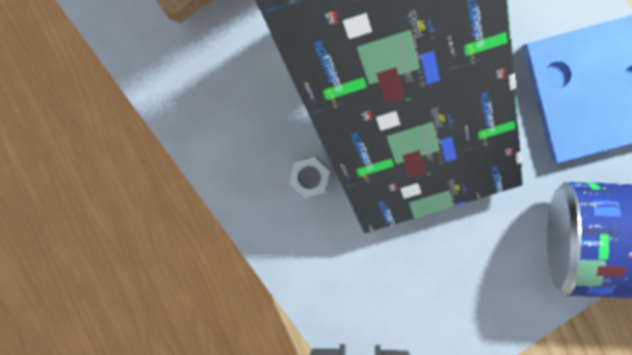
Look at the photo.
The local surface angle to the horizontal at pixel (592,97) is 0°.
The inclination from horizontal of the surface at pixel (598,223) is 26°.
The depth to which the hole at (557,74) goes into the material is 0.6 centimeters.
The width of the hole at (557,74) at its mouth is 1.8 centimeters.
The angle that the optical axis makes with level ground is 82°.
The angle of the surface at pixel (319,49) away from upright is 40°.
